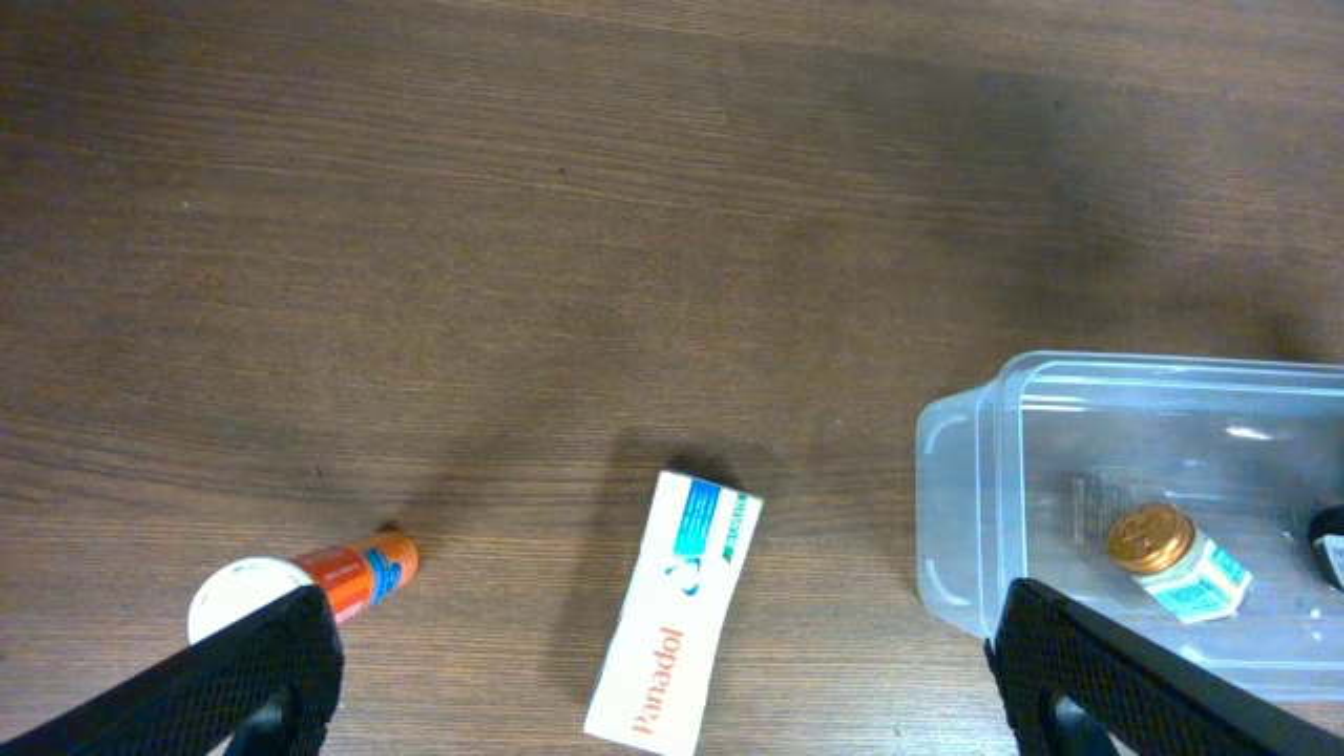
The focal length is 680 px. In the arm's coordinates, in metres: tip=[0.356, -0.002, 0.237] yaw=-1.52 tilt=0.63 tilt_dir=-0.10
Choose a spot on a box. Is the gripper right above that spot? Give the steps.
Box: at (645, 710)
Where the gripper would land: (615, 528)
Error right in the picture ≈ 0.014 m
Error up in the picture ≈ -0.077 m
Picture right, in the arm's axes = (cos(yaw), sin(yaw)) = (cos(-1.52), sin(-1.52)) = (0.051, -0.999)
Picture up, in the arm's axes = (-sin(yaw), cos(yaw)) = (0.999, 0.051)
Move = error right × picture right + error up × picture up = 0.014 × (0.051, -0.999) + (-0.077) × (0.999, 0.051) = (-0.076, -0.018) m
Goal = tip + move = (0.356, -0.002) + (-0.076, -0.018) = (0.280, -0.020) m
Distance to move = √((-0.076)² + (-0.018)²) = 0.078 m
Lined up (within 0.02 m)? 0.078 ≥ 0.02, so no
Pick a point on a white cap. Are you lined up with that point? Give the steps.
White cap: at (259, 578)
Where the gripper would land: (615, 528)
Error right in the picture ≈ -0.104 m
Error up in the picture ≈ -0.007 m
Picture right, in the arm's axes = (cos(yaw), sin(yaw)) = (cos(-1.52), sin(-1.52)) = (0.051, -0.999)
Picture up, in the arm's axes = (-sin(yaw), cos(yaw)) = (0.999, 0.051)
Move = error right × picture right + error up × picture up = -0.104 × (0.051, -0.999) + (-0.007) × (0.999, 0.051) = (-0.012, 0.104) m
Goal = tip + move = (0.356, -0.002) + (-0.012, 0.104) = (0.344, 0.102) m
Distance to move = √((-0.012)² + 0.104²) = 0.105 m
Lined up (within 0.02 m)? 0.105 ≥ 0.02, so no
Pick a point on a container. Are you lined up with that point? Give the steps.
Container: at (1095, 433)
Where the gripper would land: (615, 528)
Error right in the picture ≈ 0.264 m
Error up in the picture ≈ 0.052 m
Picture right, in the arm's axes = (cos(yaw), sin(yaw)) = (cos(-1.52), sin(-1.52)) = (0.051, -0.999)
Picture up, in the arm's axes = (-sin(yaw), cos(yaw)) = (0.999, 0.051)
Move = error right × picture right + error up × picture up = 0.264 × (0.051, -0.999) + 0.052 × (0.999, 0.051) = (0.065, -0.261) m
Goal = tip + move = (0.356, -0.002) + (0.065, -0.261) = (0.421, -0.263) m
Distance to move = √(0.065² + (-0.261)²) = 0.269 m
Lined up (within 0.02 m)? 0.269 ≥ 0.02, so no
